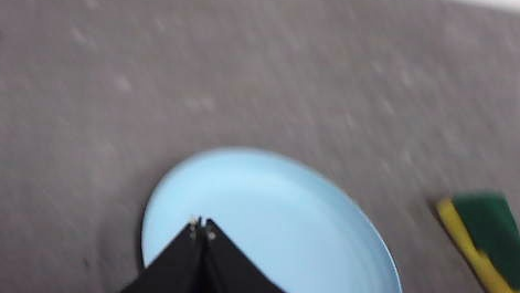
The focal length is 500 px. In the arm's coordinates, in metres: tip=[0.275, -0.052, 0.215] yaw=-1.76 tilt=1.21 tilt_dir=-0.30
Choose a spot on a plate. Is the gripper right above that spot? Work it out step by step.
Plate: at (297, 227)
Going straight down, the gripper lands: below the image
Gap right in the image ≈ 0.141 m
Gap up in the image ≈ 0.178 m
Image right, in the arm's axes = (cos(yaw), sin(yaw)) = (cos(-1.76), sin(-1.76)) = (-0.188, -0.982)
Image up, in the arm's axes = (-sin(yaw), cos(yaw)) = (0.982, -0.188)
Move = gap right × image right + gap up × image up = 0.141 × (-0.188, -0.982) + 0.178 × (0.982, -0.188) = (0.148, -0.172) m
New position = tip + move = (0.275, -0.052) + (0.148, -0.172) = (0.423, -0.224) m
Length of the move = √(0.148² + (-0.172)²) = 0.227 m
Lined up (within 0.02 m)? 0.227 ≥ 0.02, so no
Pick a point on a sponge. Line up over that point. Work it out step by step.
Sponge: at (478, 221)
Going straight down, the gripper lands: below the image
Gap right in the image ≈ 0.318 m
Gap up in the image ≈ 0.210 m
Image right, in the arm's axes = (cos(yaw), sin(yaw)) = (cos(-1.76), sin(-1.76)) = (-0.188, -0.982)
Image up, in the arm's axes = (-sin(yaw), cos(yaw)) = (0.982, -0.188)
Move = gap right × image right + gap up × image up = 0.318 × (-0.188, -0.982) + 0.210 × (0.982, -0.188) = (0.146, -0.352) m
New position = tip + move = (0.275, -0.052) + (0.146, -0.352) = (0.421, -0.404) m
Length of the move = √(0.146² + (-0.352)²) = 0.381 m
Lined up before moving (within 0.02 m)? 0.381 ≥ 0.02, so no
